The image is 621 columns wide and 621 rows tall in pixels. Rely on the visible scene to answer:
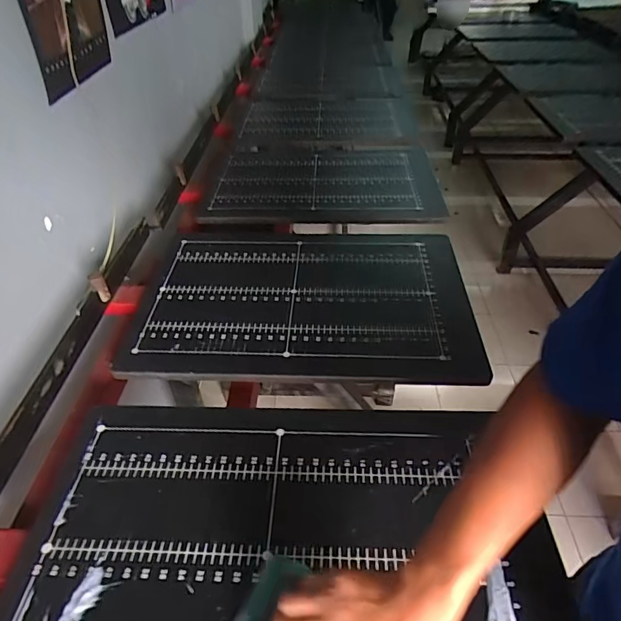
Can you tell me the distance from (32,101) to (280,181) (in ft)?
1.982

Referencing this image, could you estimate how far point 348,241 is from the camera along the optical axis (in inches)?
39.12

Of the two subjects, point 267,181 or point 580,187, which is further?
point 580,187

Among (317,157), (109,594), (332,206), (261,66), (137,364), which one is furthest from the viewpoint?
(261,66)

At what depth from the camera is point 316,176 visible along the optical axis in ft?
4.180

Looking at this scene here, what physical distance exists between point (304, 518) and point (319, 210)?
2.581 ft

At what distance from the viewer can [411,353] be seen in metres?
0.759

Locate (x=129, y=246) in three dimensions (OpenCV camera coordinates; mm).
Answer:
(-407, -143, 1038)

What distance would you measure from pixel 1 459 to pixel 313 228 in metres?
0.742

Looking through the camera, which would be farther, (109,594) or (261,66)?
(261,66)

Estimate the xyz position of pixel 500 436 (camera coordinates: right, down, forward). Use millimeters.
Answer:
(172, 114, 417)

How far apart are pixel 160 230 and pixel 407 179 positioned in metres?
0.676

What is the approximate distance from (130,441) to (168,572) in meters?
0.189

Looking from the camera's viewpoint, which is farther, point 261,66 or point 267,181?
point 261,66

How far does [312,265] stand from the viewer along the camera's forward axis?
96.1 centimetres

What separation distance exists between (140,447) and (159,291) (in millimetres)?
355

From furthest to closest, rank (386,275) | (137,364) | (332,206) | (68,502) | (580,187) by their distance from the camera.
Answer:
(580,187) → (332,206) → (386,275) → (137,364) → (68,502)

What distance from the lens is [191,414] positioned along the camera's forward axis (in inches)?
25.94

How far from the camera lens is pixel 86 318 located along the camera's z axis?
0.818 m

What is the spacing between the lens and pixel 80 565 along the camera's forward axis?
1.673 ft

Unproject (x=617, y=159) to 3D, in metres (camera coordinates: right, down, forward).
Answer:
(0.879, -0.433, 1.320)

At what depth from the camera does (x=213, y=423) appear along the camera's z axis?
25.47 inches

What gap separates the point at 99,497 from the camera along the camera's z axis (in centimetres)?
56.8
